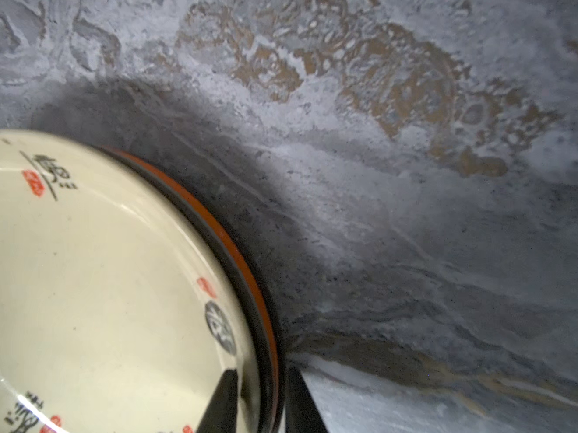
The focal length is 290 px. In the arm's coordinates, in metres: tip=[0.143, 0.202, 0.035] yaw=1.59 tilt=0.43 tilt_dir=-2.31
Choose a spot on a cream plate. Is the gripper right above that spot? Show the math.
Cream plate: pixel (75, 325)
Going straight down, the gripper lands at: (257, 385)
Offset right in the picture ≈ -0.089 m
Offset up in the picture ≈ 0.000 m
Picture right, in the arm's axes = (cos(yaw), sin(yaw)) = (cos(1.59), sin(1.59)) = (-0.019, 1.000)
Picture up, in the arm's axes = (-sin(yaw), cos(yaw)) = (-1.000, -0.019)
Move = offset right × picture right + offset up × picture up = -0.089 × (-0.019, 1.000) + 0.000 × (-1.000, -0.019) = (0.002, -0.089) m
Target = tip + move = (0.143, 0.202) + (0.002, -0.089) = (0.145, 0.113) m
Length of the move = √(0.002² + (-0.089)²) = 0.089 m
Lined up (within 0.02 m)? 0.089 ≥ 0.02, so no
